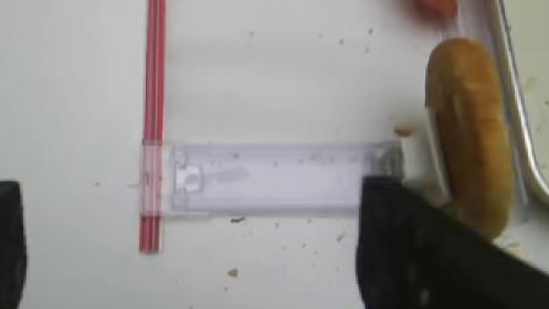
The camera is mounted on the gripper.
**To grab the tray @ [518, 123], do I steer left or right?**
right

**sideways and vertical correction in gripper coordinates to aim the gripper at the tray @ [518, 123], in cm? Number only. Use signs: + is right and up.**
17.2, -6.4

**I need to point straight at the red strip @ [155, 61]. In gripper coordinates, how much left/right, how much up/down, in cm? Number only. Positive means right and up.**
-1.7, -4.3

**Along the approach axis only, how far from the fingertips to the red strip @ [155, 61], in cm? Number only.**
21.8

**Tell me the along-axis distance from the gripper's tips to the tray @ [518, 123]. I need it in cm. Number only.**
17.9

